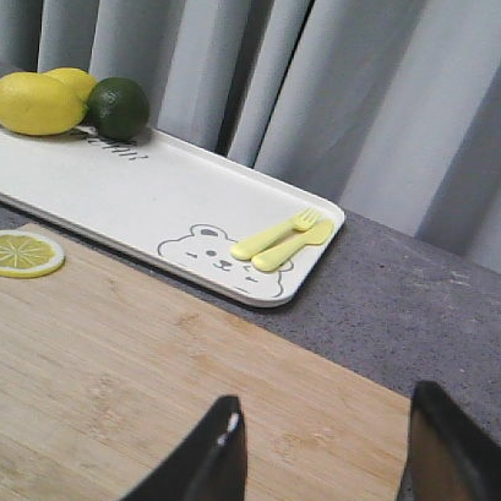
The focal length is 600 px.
For alignment with the wooden board near [75, 374], what lateral step should the arm take?
1. 14.4 centimetres left
2. 14.4 centimetres right
-> 1.
remaining end effector advance to the wooden board near [75, 374]?
1. 11.0 centimetres
2. 20.3 centimetres
3. 37.5 centimetres
4. 5.9 centimetres
-> 2.
